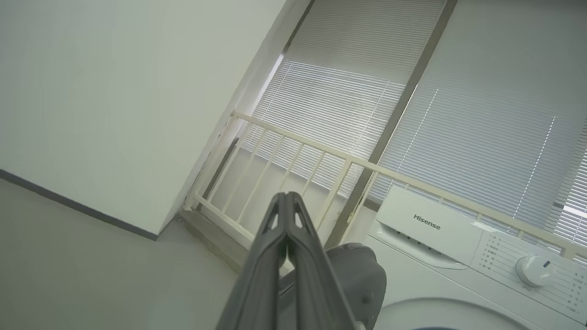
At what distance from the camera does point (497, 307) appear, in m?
0.392 meters
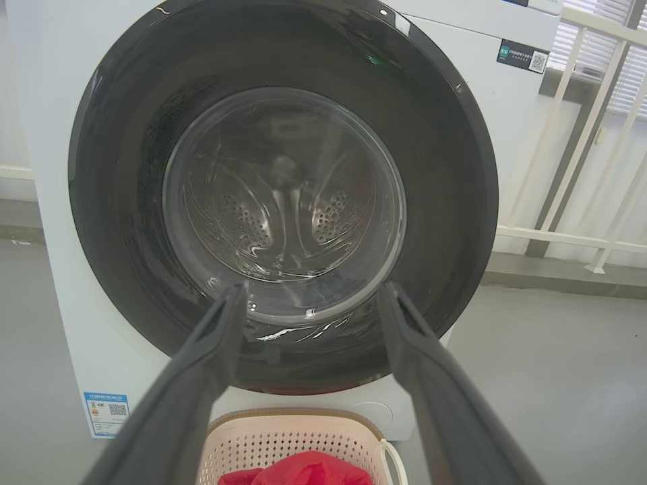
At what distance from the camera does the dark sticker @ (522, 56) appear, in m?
0.409 meters
